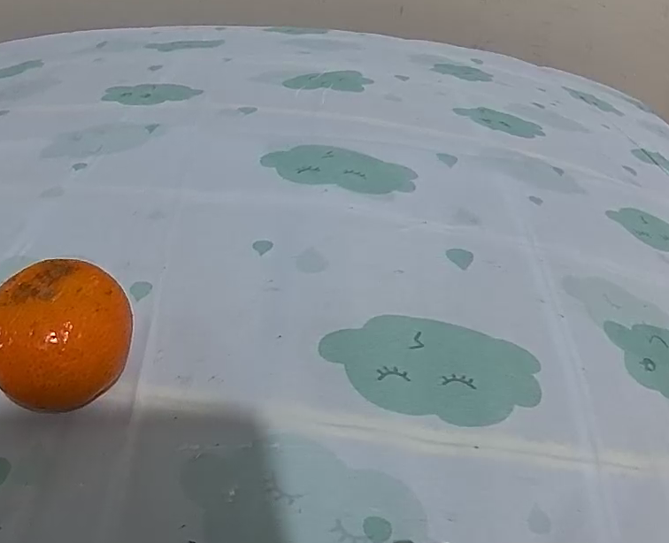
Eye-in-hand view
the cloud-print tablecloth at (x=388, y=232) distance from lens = 22 cm
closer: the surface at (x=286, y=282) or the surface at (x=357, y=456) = the surface at (x=357, y=456)
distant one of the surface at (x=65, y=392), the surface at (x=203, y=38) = the surface at (x=203, y=38)
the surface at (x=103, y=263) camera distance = 18 cm
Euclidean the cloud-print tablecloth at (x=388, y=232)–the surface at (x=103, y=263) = 11 cm
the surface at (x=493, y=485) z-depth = 13 cm
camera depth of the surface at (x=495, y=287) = 20 cm
